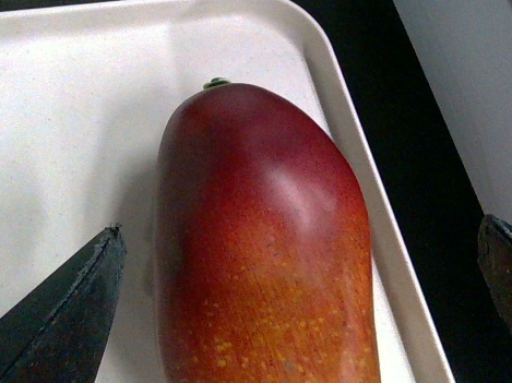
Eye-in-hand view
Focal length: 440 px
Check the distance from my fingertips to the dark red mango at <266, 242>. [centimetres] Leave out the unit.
0.8
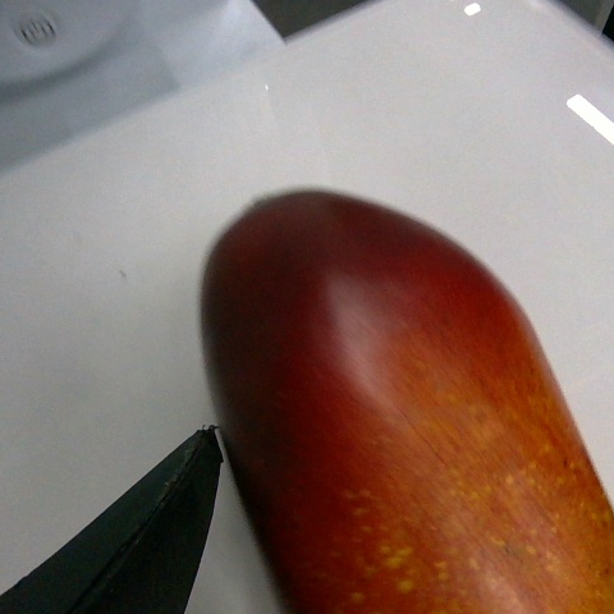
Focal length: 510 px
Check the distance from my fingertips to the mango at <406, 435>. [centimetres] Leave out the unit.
2.9
